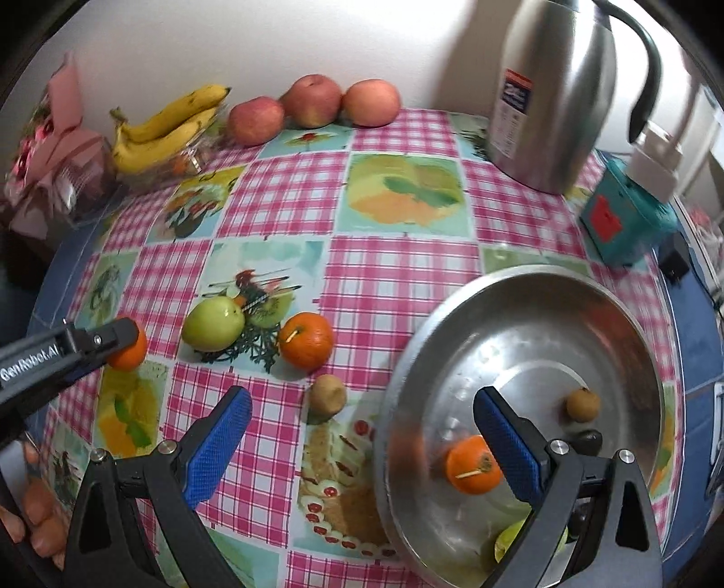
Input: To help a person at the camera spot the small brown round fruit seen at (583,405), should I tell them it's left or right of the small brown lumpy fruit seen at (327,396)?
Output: Right
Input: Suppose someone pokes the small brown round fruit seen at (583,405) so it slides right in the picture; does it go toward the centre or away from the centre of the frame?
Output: Away from the centre
